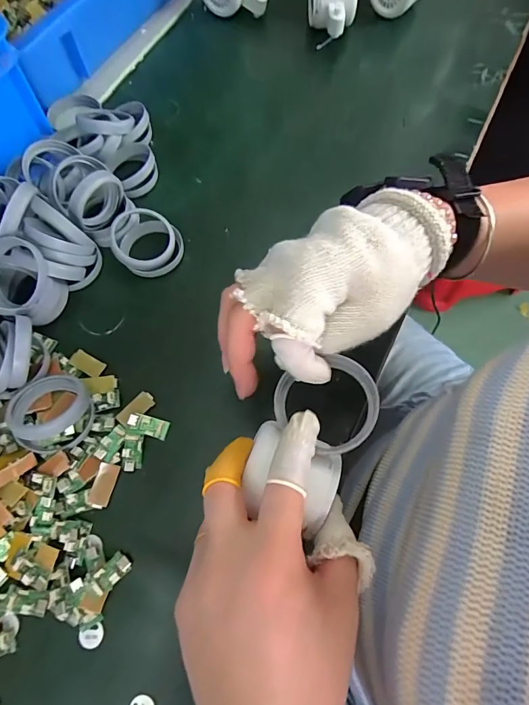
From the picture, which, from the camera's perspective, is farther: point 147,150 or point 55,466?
point 147,150

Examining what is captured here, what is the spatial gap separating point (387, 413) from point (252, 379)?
249mm

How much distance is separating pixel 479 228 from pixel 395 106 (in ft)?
0.97

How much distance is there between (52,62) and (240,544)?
0.53 meters

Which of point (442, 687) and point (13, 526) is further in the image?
point (13, 526)

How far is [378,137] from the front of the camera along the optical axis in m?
0.44

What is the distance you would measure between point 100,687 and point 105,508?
4.49 inches

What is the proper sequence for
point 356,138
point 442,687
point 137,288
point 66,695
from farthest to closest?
1. point 356,138
2. point 137,288
3. point 66,695
4. point 442,687

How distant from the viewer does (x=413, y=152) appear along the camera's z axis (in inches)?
16.93

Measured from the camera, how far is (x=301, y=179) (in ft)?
1.38

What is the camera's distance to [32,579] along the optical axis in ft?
0.94

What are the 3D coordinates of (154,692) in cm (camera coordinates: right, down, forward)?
(-7.4, 22.9, 26.7)

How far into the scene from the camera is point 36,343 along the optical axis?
353 millimetres

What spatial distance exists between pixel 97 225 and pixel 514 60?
51.1 cm

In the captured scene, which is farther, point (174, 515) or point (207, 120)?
point (207, 120)

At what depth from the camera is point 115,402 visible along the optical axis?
0.33 metres

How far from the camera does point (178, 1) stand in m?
0.54

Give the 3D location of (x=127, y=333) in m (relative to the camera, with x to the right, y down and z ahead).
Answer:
(-0.126, -0.017, 0.364)

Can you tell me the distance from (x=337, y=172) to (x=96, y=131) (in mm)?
251

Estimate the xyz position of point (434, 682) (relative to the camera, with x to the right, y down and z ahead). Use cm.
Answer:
(7.2, 14.0, 16.8)

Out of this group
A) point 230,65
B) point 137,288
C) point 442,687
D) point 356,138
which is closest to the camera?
point 442,687

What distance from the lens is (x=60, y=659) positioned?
0.27 metres

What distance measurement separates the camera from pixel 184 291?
1.243 feet
